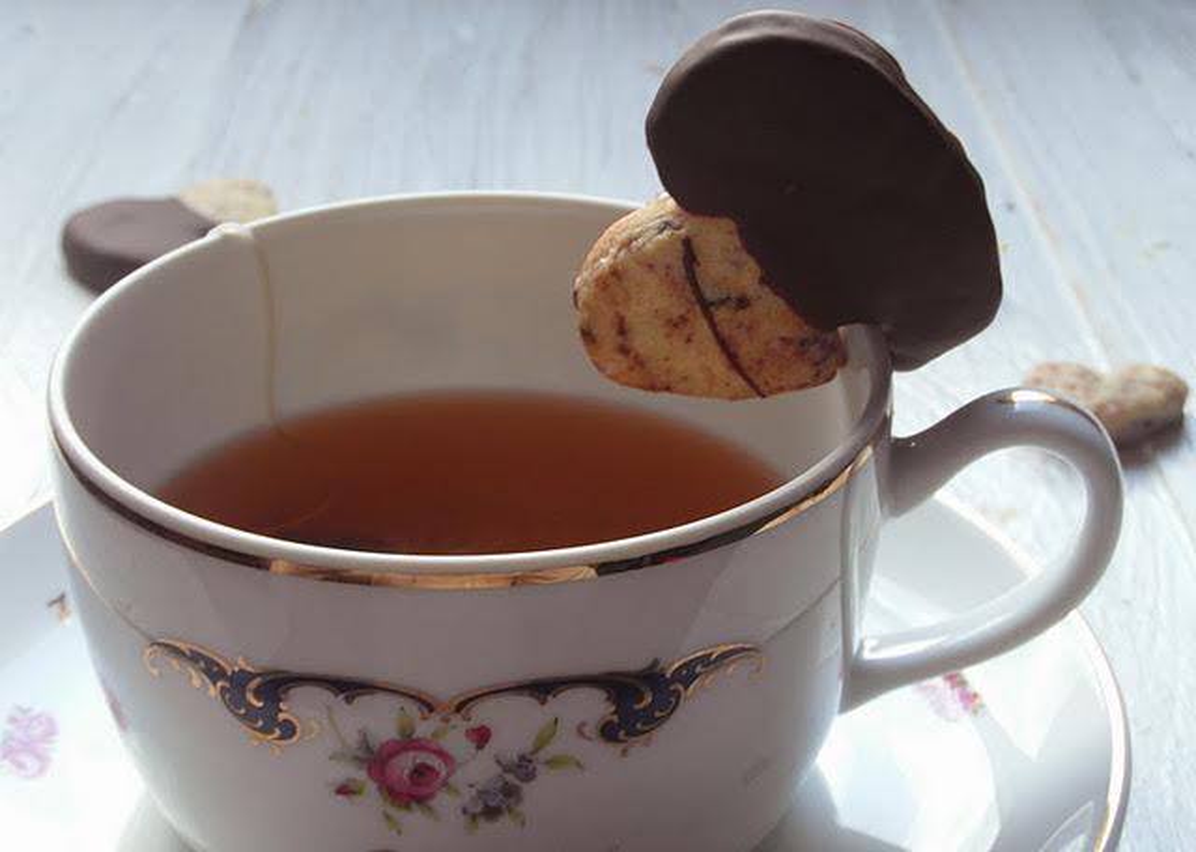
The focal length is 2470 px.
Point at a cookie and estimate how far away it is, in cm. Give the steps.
Location: (830, 180)
Endpoints: (696, 45), (983, 326)
Size in the image = sqrt((983 - 696)^2 + (326 - 45)^2) = 402 px
Actual size ≈ 4.3 cm
Distance from the camera = focal length * actual size / size in the image = 2470 * 4.3 / 402 = 26.4 cm
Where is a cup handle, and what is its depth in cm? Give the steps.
Location: (1026, 595)
Endpoints: (851, 707), (1067, 404)
Size in the image = sqrt((1067 - 851)^2 + (707 - 404)^2) = 372 px
Actual size ≈ 4.3 cm
Distance from the camera = focal length * actual size / size in the image = 2470 * 4.3 / 372 = 28.6 cm
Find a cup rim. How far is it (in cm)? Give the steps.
Location: (453, 565)
Endpoints: (56, 453), (849, 475)
Size in the image = sqrt((849 - 56)^2 + (475 - 453)^2) = 793 px
Actual size ≈ 8.0 cm
Distance from the camera = focal length * actual size / size in the image = 2470 * 8.0 / 793 = 24.9 cm
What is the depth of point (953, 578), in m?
0.334
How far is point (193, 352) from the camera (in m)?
0.325
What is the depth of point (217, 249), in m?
0.320
